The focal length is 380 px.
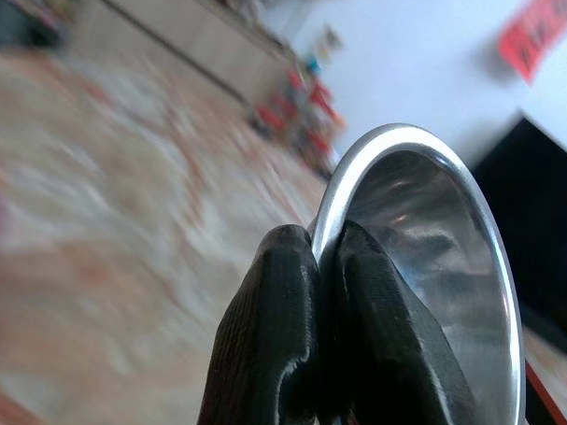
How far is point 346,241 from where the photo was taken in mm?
84

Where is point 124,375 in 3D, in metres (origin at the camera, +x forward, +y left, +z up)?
(0.231, 0.097, -0.100)

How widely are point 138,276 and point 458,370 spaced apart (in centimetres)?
28.9

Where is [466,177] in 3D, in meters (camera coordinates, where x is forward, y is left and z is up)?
(0.145, -0.071, 0.013)

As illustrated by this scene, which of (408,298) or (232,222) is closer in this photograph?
(408,298)

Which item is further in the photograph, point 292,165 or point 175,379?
point 292,165

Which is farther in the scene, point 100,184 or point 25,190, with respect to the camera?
point 100,184

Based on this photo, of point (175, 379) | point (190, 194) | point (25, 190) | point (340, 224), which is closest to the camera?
point (340, 224)

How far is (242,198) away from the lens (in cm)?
55.8

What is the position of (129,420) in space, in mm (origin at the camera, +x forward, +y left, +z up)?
(211, 86, -117)

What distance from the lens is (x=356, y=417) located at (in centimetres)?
6.2

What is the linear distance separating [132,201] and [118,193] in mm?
15

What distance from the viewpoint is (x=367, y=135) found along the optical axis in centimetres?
10.6

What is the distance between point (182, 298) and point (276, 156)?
1.842 feet

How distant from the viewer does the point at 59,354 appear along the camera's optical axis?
0.716 ft

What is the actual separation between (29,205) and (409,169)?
0.974 feet

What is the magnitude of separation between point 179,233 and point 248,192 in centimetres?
21.0

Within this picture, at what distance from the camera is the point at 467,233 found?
0.494 feet

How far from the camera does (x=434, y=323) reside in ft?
0.207

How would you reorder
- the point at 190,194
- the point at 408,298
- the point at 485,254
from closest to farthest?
the point at 408,298 < the point at 485,254 < the point at 190,194

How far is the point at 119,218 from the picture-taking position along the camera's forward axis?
352 millimetres

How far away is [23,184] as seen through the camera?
314 millimetres

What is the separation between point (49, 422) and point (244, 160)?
1.806ft
